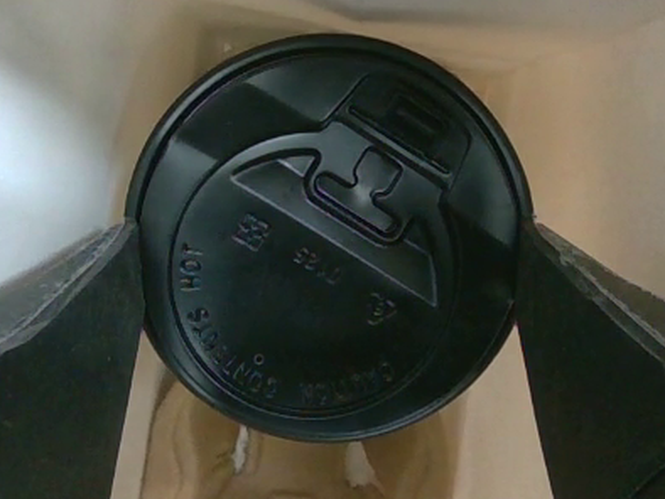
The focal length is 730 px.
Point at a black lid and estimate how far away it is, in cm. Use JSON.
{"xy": [329, 199], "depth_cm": 13.8}
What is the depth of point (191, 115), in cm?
13.6
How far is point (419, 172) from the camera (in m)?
0.138
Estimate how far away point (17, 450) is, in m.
0.086
